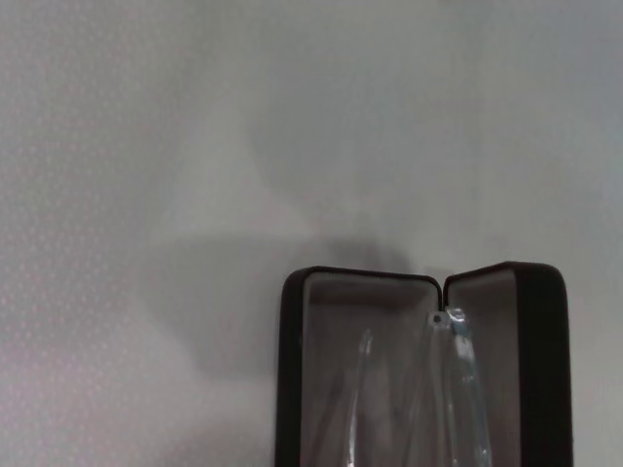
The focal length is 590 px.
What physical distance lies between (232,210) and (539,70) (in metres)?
0.172

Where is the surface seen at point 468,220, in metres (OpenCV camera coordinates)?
(0.064, -0.006, 0.252)

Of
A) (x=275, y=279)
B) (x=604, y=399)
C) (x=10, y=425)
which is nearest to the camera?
(x=10, y=425)

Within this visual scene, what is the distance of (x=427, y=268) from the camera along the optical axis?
0.239 m

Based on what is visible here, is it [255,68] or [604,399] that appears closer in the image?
[255,68]

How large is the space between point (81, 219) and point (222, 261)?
47mm

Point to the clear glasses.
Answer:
(458, 379)

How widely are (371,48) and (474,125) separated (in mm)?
59

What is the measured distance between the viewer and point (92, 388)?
0.600ft

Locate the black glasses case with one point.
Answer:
(541, 369)

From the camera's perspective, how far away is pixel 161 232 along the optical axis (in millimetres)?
198

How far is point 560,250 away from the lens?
27.3 centimetres

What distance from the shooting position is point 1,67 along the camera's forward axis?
0.184 meters

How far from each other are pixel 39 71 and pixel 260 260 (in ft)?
0.307

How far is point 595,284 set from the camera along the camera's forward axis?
278mm

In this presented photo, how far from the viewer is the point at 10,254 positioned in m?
0.178

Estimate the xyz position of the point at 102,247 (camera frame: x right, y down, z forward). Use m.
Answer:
(-0.069, 0.004, 0.189)

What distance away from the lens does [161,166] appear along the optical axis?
201 mm

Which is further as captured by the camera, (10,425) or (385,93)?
(385,93)
